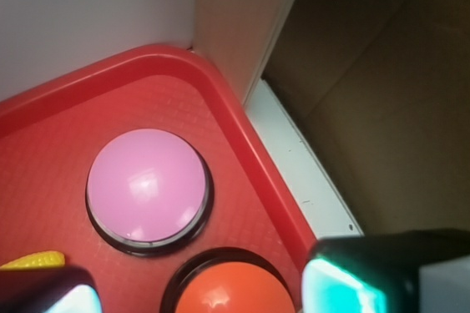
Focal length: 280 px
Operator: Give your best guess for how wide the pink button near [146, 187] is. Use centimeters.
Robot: 7.0 cm
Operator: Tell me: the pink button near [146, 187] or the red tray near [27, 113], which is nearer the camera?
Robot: The pink button
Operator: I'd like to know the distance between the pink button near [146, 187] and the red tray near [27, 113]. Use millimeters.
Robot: 118 mm
